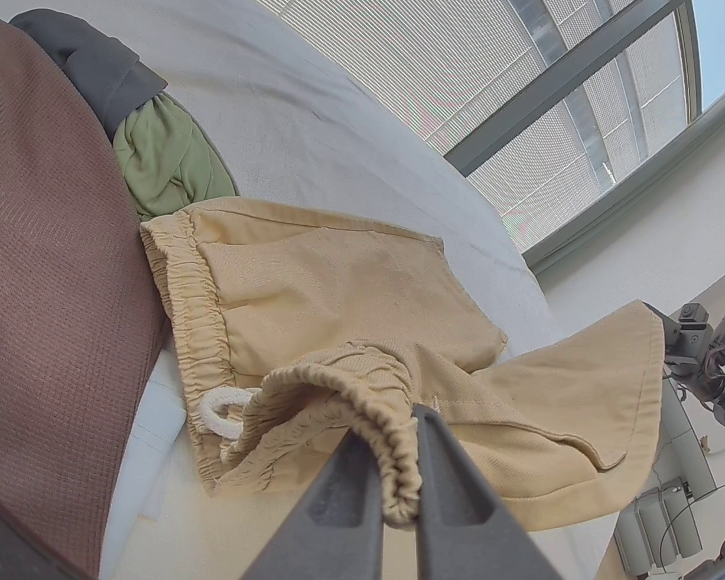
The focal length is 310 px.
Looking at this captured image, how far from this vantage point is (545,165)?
144.8cm

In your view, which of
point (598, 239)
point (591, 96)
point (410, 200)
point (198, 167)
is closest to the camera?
point (198, 167)

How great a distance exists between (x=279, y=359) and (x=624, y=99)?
206.9 cm

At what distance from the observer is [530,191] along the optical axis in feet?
5.22

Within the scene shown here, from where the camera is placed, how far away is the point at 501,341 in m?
0.47

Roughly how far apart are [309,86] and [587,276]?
203.7 centimetres

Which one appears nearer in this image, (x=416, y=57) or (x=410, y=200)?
(x=410, y=200)

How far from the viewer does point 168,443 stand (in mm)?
136

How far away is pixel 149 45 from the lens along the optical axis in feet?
0.81

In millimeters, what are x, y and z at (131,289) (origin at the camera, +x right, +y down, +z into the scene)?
(-130, 3, 151)

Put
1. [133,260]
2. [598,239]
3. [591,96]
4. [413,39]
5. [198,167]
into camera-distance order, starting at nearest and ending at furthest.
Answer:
[133,260]
[198,167]
[413,39]
[591,96]
[598,239]

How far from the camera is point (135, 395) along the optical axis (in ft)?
0.43

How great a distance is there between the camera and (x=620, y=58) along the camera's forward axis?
0.93 metres

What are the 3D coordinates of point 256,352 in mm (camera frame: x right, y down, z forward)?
(-61, 36, 173)

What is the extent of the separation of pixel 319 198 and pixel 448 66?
3.758ft

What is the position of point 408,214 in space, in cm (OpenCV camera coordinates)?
(8.4, -13.7, 54.4)

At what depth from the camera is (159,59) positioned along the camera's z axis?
25.2 cm

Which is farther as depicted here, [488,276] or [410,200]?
[488,276]

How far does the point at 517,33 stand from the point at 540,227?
4.140 ft

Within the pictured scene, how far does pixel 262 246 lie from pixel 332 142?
12.53 inches

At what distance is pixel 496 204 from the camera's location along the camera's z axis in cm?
164.3

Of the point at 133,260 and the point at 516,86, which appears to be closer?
the point at 133,260

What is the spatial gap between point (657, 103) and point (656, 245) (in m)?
0.91
